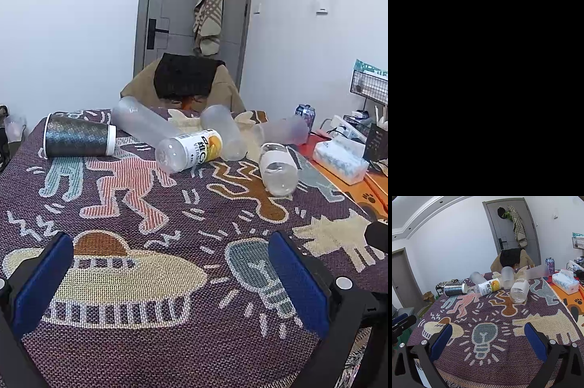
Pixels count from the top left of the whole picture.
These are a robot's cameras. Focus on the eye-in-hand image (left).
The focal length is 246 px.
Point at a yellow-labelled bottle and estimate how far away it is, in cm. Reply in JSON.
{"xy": [190, 151], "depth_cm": 42.8}
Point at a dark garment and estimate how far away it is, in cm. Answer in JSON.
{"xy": [186, 77], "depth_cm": 109.7}
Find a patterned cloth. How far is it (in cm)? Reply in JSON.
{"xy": [154, 339], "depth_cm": 18.2}
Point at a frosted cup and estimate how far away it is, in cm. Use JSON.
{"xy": [144, 124], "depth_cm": 52.9}
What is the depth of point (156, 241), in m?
0.293
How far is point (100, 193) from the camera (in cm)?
37.4
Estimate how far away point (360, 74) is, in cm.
68.6
